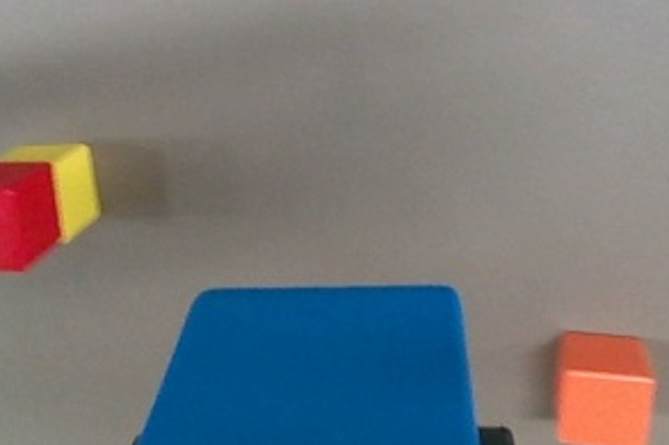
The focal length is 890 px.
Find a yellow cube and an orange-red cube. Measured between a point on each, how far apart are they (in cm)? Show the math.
Yellow cube: pixel (71, 167), depth: about 54.1 cm
Orange-red cube: pixel (606, 373), depth: about 51.2 cm
Difference in the image plane: about 34.1 cm
Depth difference = 54.1 - 51.2 = 2.9 cm
Straight-line distance = sqrt(difference in the image plane^2 + depth difference^2) = sqrt(34.1^2 + 2.9^2) = 34.2 cm
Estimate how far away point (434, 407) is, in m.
0.13
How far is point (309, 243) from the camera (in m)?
0.56
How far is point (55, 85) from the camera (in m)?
0.56
